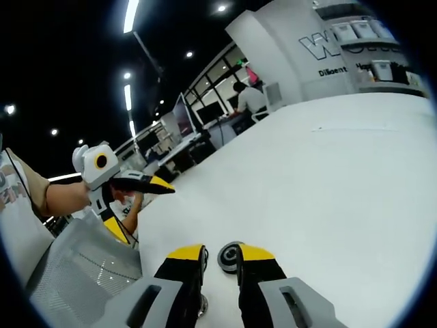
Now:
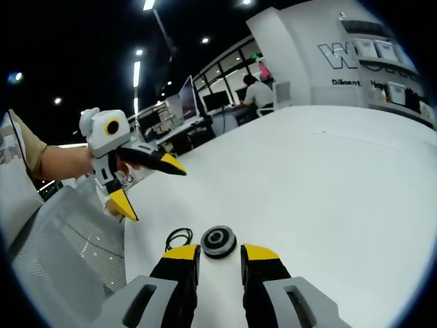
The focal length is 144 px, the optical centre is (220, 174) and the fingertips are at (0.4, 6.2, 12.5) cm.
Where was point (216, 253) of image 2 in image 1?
[232, 270]
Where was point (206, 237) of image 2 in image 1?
[222, 254]
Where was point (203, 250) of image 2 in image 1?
[220, 267]
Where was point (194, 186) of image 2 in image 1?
[199, 202]
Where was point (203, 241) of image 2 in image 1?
[220, 258]
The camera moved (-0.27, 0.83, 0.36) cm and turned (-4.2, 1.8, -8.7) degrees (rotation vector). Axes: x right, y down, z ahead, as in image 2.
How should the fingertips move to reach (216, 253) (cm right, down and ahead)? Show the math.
In image 1: (232, 270)
Lens distortion: too large to triangulate
Depth by eye ≈ 14.5 cm
Right of the camera ≈ -0.5 cm
Down from the camera ≈ 9.0 cm
Offset = (right, down, depth) - fingertips = (-0.5, 9.0, 14.5) - (0.4, 6.2, 12.5) = (-0.9, 2.8, 2.0) cm
Between the fingers? no
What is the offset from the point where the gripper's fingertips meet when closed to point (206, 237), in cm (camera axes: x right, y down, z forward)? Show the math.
In image 1: (222, 254)
Lens distortion: too large to triangulate
Depth by eye ≈ 16.5 cm
Right of the camera ≈ -1.7 cm
Down from the camera ≈ 7.8 cm
Offset = (right, down, depth) - fingertips = (-1.7, 7.8, 16.5) - (0.4, 6.2, 12.5) = (-2.1, 1.6, 4.0) cm
Between the fingers? no
